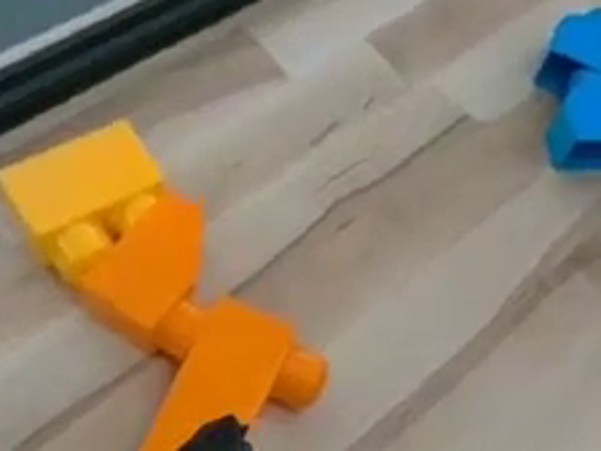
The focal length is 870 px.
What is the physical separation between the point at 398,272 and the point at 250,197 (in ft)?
0.28

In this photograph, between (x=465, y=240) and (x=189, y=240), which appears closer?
(x=189, y=240)

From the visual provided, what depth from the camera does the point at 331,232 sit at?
0.46 metres

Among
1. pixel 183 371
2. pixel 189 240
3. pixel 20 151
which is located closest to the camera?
pixel 183 371

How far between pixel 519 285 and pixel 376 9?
0.635 ft

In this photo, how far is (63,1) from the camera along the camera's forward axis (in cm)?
158.8

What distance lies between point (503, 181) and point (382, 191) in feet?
0.23

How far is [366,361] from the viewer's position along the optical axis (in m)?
0.42

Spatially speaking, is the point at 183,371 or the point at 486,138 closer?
the point at 183,371

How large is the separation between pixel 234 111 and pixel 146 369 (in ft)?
0.50

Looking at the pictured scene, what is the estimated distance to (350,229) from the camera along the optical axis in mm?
460

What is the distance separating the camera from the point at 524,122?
0.51 metres

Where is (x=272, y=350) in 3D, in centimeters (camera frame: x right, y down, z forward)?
(-1.1, 5.5, 38.9)

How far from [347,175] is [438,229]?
0.186ft

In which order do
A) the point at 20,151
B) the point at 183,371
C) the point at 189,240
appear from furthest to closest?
1. the point at 20,151
2. the point at 189,240
3. the point at 183,371

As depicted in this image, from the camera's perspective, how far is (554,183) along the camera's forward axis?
1.604 ft

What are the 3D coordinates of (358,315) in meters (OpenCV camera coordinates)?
(0.030, 0.045, 0.436)

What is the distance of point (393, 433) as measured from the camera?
1.337ft

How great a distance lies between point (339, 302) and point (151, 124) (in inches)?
5.34

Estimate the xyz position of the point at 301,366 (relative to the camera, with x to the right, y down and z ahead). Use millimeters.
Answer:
(2, 63, 391)

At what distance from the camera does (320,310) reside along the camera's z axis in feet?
1.43

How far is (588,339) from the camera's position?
0.44 m

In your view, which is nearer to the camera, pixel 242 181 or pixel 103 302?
pixel 103 302
